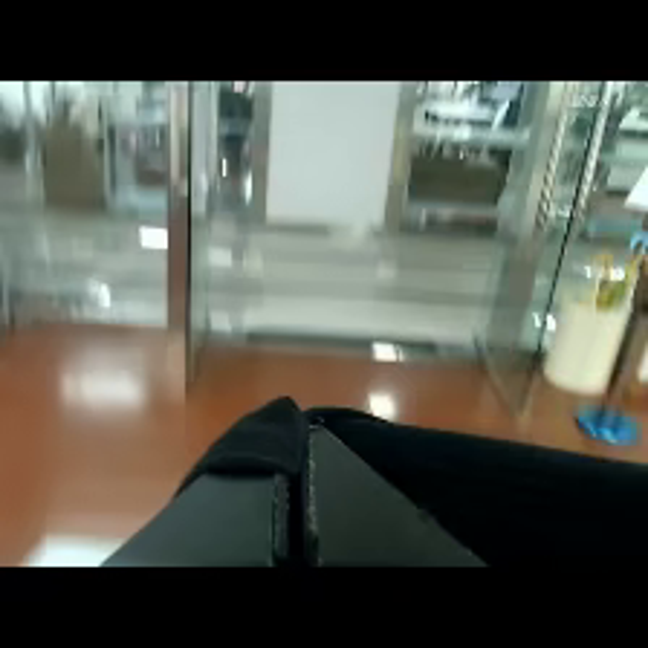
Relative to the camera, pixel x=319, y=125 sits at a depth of one hundred two centimetres.
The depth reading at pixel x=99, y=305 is one hundred fourteen centimetres.
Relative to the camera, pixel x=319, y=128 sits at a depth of one hundred two centimetres.
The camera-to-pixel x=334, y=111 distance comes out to one hundred one centimetres.
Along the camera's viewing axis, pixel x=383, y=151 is one hundred four centimetres out.
